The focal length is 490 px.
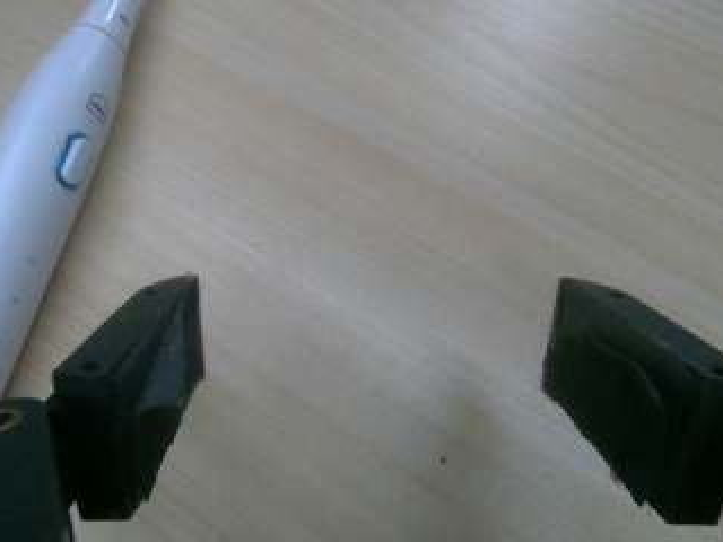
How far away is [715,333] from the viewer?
14.1 centimetres

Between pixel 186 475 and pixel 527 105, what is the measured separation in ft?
0.488

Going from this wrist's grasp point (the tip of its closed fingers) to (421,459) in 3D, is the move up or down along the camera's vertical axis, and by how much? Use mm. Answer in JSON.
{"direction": "down", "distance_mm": 40}

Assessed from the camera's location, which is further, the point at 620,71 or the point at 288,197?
the point at 620,71

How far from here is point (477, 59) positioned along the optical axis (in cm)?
16.9

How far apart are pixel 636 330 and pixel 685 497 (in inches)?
0.90

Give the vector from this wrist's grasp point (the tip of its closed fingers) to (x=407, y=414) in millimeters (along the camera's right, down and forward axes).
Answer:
(10, 30, 12)

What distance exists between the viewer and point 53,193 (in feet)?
0.380

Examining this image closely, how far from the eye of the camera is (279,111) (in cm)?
15.3

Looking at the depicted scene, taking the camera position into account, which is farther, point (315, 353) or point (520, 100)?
point (520, 100)

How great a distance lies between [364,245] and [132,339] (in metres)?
0.081

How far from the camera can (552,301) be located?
0.140 m

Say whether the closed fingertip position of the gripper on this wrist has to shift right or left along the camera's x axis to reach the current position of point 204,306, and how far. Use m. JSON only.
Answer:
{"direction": "left", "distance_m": 0.043}

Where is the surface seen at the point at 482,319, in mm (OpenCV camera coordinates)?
(32, 13, 135)

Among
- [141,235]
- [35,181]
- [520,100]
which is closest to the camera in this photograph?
[35,181]

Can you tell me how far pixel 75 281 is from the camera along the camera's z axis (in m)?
0.127

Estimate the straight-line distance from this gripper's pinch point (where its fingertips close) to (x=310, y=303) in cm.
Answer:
2.5

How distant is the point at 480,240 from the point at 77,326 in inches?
4.43

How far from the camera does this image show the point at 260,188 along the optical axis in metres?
0.143

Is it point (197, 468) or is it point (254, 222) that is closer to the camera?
point (197, 468)

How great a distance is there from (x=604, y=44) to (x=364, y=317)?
0.433 ft

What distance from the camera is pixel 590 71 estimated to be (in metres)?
0.171

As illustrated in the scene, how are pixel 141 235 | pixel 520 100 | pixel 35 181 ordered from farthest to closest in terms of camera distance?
1. pixel 520 100
2. pixel 141 235
3. pixel 35 181

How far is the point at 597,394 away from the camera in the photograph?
83 millimetres

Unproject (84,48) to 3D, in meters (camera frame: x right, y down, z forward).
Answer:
(-0.076, -0.062, 0.130)

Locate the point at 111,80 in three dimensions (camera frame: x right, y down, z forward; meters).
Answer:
(-0.071, -0.054, 0.134)
